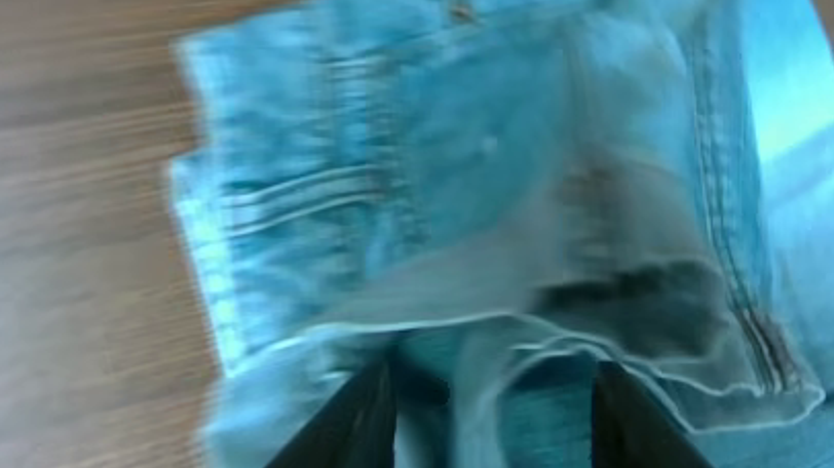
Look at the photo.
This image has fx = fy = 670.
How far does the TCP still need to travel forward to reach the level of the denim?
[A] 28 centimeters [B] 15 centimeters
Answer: [B]
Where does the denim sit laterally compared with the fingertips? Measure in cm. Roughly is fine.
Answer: 1 centimeter right
